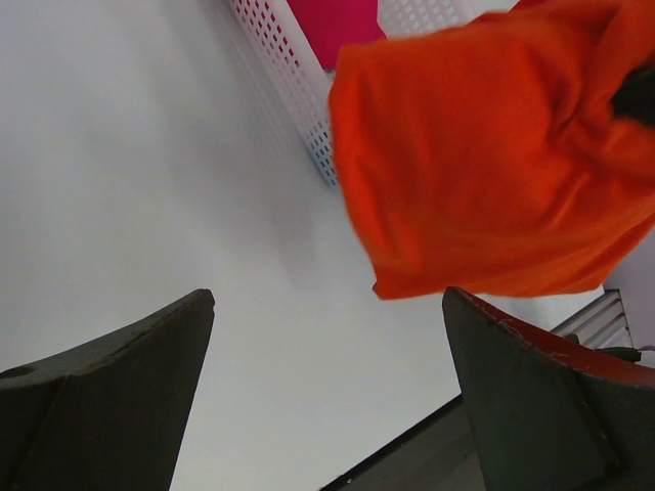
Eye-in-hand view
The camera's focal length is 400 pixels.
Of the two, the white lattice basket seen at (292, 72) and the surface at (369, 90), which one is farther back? From the camera's viewpoint, the farther of the white lattice basket seen at (292, 72) and the surface at (369, 90) is the white lattice basket seen at (292, 72).
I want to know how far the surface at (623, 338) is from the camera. The distance from the camera to the surface at (623, 338) is 0.774m.
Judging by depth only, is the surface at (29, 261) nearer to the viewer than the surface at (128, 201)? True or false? True
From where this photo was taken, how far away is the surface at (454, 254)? The estimated depth of the surface at (454, 254) from the camera is 0.211m.
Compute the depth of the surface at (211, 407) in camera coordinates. The depth of the surface at (211, 407) is 0.329m.
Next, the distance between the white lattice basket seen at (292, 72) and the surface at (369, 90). Going straight from the white lattice basket seen at (292, 72) to the surface at (369, 90) covers 0.201m.
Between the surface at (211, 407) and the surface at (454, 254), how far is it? The Euclidean distance from the surface at (454, 254) to the surface at (211, 407) measures 0.240m.
